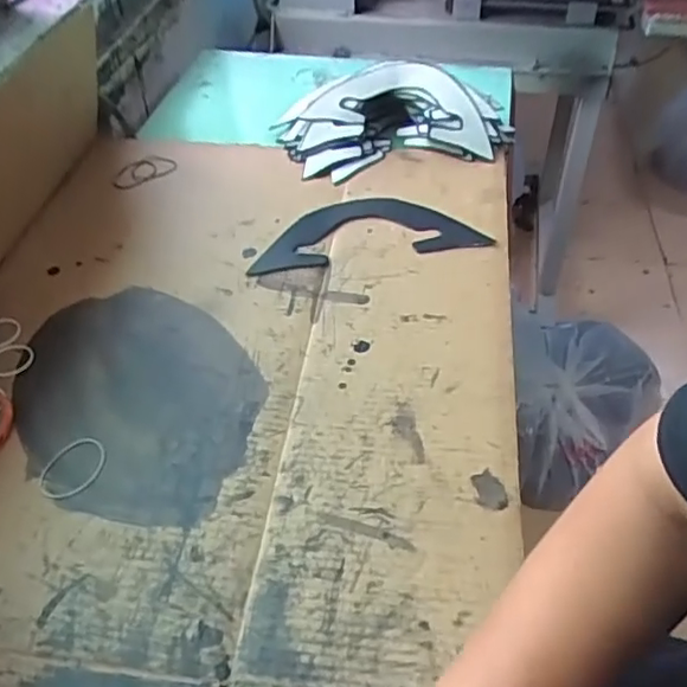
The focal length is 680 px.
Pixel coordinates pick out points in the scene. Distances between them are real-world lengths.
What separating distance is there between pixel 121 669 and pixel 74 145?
2.176ft

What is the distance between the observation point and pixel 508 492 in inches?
21.11

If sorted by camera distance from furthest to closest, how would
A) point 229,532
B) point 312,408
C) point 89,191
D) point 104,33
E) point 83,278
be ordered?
point 104,33
point 89,191
point 83,278
point 312,408
point 229,532

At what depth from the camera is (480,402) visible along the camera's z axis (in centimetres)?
60.2

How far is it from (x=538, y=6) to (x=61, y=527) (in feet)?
4.826

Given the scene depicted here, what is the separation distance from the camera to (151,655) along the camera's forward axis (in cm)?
46.4

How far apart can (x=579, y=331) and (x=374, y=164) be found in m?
0.866

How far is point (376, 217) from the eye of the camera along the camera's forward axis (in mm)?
802

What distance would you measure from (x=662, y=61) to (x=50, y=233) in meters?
2.437

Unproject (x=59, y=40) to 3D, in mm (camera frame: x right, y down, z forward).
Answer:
(-348, -372, 834)

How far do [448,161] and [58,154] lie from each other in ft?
1.600

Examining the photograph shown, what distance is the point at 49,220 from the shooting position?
2.624ft

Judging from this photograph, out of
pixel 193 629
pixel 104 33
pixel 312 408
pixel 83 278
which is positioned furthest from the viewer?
pixel 104 33

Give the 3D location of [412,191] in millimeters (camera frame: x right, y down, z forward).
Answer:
(84, -185, 825)

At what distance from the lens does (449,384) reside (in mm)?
618

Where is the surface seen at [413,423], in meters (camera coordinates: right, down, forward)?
(0.061, 0.069, 0.589)

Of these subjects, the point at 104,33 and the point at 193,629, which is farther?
the point at 104,33

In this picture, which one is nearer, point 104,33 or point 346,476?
point 346,476

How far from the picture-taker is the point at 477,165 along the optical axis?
0.853m

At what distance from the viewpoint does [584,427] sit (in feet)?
4.555

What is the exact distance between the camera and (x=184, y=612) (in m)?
0.484

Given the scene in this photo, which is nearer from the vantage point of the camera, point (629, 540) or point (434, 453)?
point (629, 540)

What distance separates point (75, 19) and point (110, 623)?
738 millimetres
